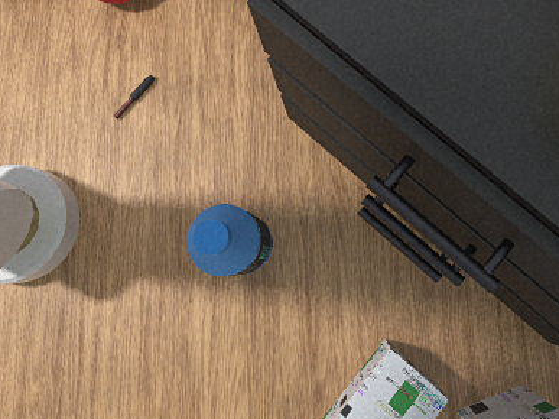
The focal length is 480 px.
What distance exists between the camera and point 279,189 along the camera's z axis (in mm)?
566

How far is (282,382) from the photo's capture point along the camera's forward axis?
0.543 m

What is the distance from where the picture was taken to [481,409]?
0.490 m

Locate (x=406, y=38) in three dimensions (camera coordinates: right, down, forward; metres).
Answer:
(0.078, -0.105, 0.282)

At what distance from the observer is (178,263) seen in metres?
0.571

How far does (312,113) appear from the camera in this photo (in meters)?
0.442

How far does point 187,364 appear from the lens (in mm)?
558

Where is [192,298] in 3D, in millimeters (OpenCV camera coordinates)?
(-93, 96, 565)

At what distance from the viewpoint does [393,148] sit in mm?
333

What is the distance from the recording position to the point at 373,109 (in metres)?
0.295

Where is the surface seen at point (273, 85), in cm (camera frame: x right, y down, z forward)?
(-0.6, -15.0, 58.1)

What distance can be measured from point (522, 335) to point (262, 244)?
30.1 cm

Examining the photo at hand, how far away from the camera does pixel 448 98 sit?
0.275 m
